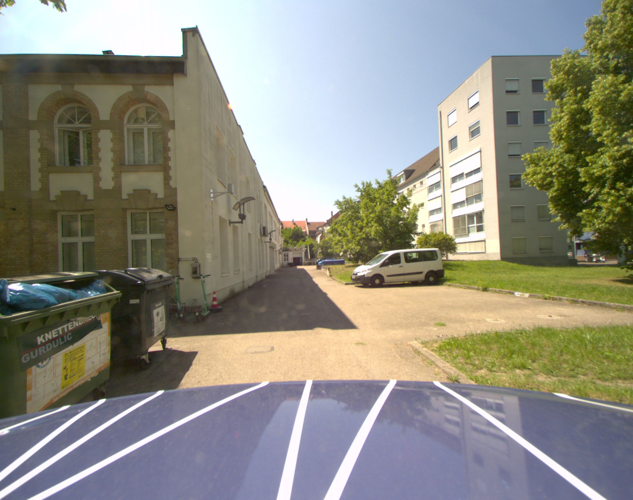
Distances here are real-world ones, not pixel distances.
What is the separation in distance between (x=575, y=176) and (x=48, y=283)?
67.3 feet

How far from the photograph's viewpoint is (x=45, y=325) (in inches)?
75.7

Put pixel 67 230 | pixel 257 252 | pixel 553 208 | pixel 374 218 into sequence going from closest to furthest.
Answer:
pixel 67 230 → pixel 553 208 → pixel 257 252 → pixel 374 218

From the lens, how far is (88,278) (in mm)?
8025

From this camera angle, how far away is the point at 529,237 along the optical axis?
79.6 feet

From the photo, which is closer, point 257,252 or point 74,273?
point 74,273

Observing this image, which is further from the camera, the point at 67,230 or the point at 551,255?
the point at 551,255

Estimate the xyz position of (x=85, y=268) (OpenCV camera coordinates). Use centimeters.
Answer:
(-769, 61, 799)

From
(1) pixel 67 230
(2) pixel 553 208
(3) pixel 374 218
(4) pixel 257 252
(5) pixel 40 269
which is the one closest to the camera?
(5) pixel 40 269

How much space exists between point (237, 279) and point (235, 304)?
2535 mm

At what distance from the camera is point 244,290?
506 inches

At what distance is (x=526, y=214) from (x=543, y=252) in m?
3.93

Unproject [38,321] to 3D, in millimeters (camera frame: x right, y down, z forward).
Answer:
(-2180, 560, 1866)

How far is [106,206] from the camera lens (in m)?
7.43

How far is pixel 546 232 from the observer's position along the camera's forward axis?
24.4 meters

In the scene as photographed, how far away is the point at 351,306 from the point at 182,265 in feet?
18.0

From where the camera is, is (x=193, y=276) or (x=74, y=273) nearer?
(x=193, y=276)

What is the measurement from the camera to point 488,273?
17417 millimetres

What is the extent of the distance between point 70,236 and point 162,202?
3.61m

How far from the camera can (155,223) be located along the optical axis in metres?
8.23

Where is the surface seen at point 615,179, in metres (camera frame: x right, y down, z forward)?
(12.73, -3.01, 11.03)

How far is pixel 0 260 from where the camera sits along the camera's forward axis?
7150mm

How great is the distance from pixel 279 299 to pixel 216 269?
2.85 metres
